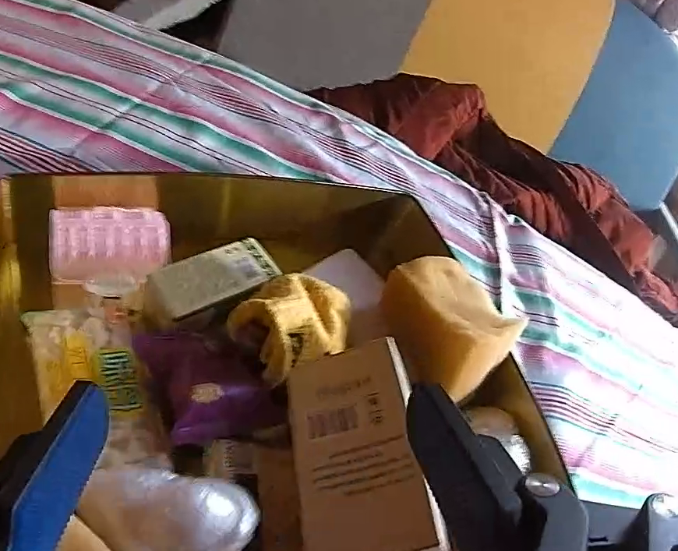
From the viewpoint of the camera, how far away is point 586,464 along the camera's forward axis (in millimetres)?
318

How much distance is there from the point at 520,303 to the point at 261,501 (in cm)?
32.0

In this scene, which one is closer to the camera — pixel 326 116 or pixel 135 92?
pixel 135 92

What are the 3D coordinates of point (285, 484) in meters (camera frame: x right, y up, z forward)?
(-0.021, -0.092, 0.197)

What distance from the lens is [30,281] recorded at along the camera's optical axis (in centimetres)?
23.3

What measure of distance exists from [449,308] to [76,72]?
39.0 cm

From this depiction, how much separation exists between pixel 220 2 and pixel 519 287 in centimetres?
84.9

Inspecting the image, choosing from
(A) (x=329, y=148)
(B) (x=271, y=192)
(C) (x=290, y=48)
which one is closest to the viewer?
(B) (x=271, y=192)

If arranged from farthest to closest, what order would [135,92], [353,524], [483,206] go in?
[483,206] > [135,92] > [353,524]

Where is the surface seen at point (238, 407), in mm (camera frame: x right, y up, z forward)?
(-43, -59, 205)

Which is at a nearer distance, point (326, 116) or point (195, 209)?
point (195, 209)

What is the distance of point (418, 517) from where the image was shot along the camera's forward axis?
155 mm

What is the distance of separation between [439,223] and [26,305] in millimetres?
344

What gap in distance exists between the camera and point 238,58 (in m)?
0.949

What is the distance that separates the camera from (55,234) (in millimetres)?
220

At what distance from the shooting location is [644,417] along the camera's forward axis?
402 millimetres

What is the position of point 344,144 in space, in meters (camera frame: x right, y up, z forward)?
(0.007, 0.127, 0.457)

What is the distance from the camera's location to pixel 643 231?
0.668 meters

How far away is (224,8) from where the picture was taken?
0.889 metres

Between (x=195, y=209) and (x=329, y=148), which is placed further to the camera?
(x=329, y=148)

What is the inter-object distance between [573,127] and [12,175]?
106.0 centimetres

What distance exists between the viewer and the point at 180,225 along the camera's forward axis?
0.286 m

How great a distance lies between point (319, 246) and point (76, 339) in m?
0.184
